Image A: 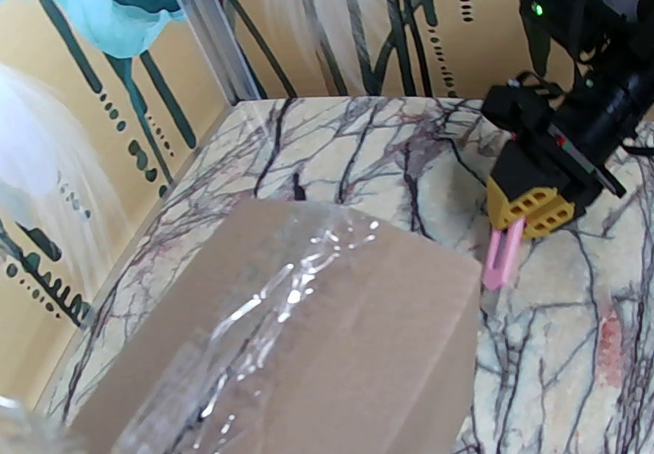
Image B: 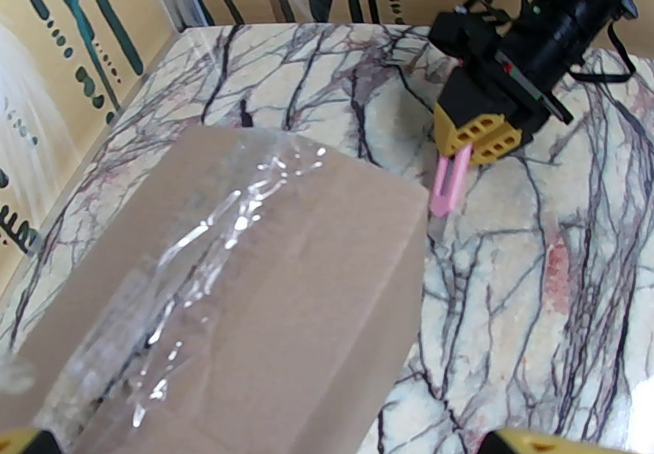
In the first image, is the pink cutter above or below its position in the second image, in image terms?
below
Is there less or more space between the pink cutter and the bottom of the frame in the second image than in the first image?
more
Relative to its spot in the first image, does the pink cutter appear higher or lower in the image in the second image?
higher
